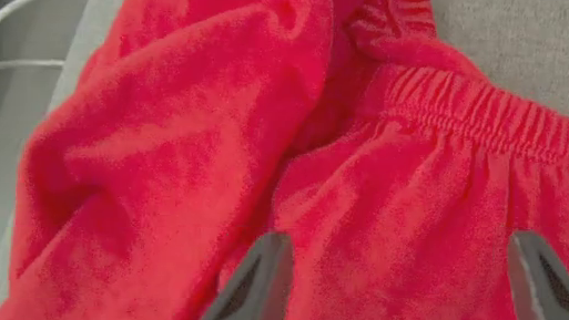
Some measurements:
Q: How much distance separates the camera from the spot at pixel [242, 140]? Report lengths in centimeters. Return JSON.
A: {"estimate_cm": 15.3}
Q: Checking: how far is the spot at pixel [166, 286] from my camera right now? Report lengths in centimeters. Return JSON.
A: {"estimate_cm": 15.3}
Q: What is the distance between the camera and the spot at pixel [308, 117]? Report lengths in centimeters. Return JSON.
A: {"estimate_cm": 16.2}
Q: What is the distance between the camera and the spot at pixel [536, 226]? Report lengths in centimeters. Return JSON.
A: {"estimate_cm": 13.1}
Q: The spot at pixel [166, 286] and the spot at pixel [536, 226]: distance? Report lengths in centimeters. Return JSON.
A: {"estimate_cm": 9.8}
